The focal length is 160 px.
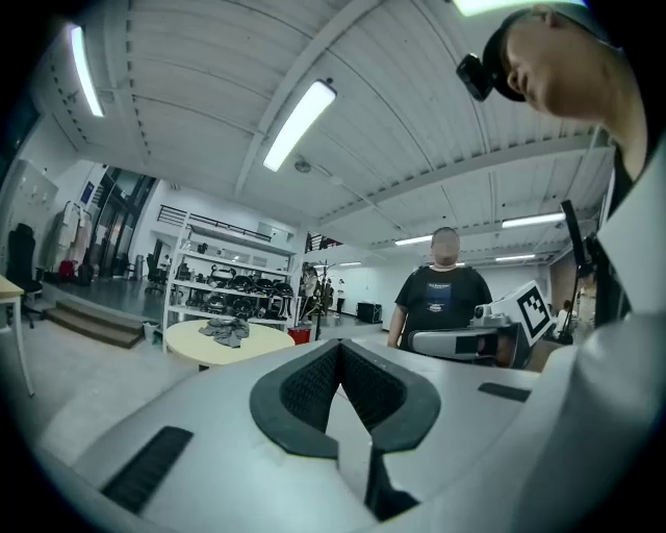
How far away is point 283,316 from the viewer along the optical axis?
2503 millimetres

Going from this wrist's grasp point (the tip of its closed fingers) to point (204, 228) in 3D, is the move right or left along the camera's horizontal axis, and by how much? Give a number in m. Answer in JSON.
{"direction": "left", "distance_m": 1.883}

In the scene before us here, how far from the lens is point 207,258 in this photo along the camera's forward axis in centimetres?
183.9

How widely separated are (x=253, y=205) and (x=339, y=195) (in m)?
1.676

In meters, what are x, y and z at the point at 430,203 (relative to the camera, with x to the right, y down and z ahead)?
(1.653, -1.095, 2.409)

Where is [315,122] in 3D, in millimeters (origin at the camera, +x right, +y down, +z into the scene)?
(-215, -1526, 1315)

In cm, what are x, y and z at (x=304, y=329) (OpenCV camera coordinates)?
(-51.6, 104.1, 242.2)

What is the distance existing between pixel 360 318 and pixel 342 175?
4.799 m

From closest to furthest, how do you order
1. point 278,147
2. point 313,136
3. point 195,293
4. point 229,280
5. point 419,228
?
point 278,147, point 313,136, point 229,280, point 419,228, point 195,293

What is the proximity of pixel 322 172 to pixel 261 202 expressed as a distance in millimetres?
1467

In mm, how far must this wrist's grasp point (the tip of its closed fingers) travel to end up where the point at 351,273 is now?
6405

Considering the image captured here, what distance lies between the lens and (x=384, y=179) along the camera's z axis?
6.843 feet

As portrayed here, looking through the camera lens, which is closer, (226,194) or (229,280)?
(229,280)

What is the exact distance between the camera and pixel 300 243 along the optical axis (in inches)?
128.20

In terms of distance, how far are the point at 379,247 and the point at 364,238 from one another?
54.1 centimetres

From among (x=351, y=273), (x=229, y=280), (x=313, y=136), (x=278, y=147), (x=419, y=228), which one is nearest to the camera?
(x=278, y=147)

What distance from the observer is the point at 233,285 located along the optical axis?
2.095 meters

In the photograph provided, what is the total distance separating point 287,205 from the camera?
3132 millimetres

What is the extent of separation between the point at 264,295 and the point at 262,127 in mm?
2177

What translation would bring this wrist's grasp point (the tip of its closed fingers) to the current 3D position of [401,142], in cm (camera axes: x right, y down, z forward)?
(72.5, -145.1, 131.4)

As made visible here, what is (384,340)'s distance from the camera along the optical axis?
401.8cm

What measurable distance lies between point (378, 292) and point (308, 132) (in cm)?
518.1

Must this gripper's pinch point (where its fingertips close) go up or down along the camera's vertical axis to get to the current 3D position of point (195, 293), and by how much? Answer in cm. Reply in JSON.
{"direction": "down", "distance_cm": 80.2}

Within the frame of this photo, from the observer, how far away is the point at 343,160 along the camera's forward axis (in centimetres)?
185.1

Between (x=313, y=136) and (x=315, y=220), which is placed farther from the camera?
(x=315, y=220)

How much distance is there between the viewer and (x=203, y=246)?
192.0 cm

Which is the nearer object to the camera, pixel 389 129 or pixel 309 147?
pixel 389 129
